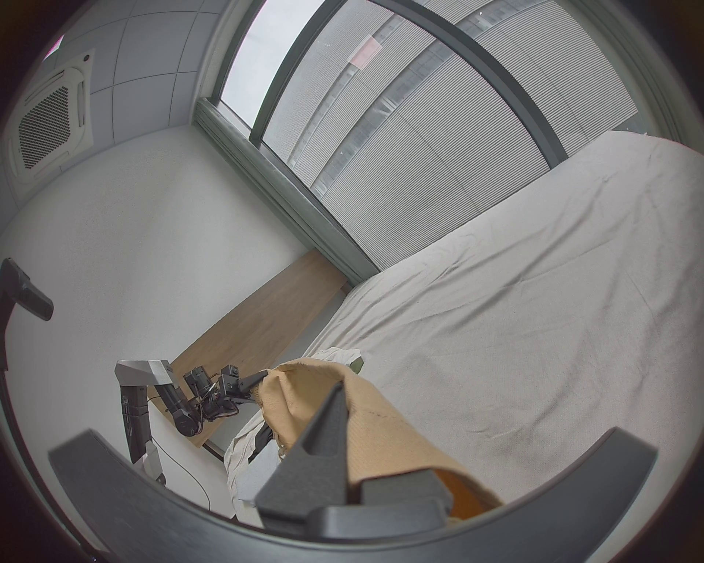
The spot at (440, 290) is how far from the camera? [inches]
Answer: 23 inches
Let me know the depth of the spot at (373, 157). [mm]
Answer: 1064 millimeters
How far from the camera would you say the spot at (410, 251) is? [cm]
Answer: 129 centimeters
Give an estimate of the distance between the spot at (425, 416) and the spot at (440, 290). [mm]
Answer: 395 millimeters
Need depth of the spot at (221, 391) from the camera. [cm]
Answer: 33 centimeters
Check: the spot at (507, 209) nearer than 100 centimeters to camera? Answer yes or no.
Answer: yes
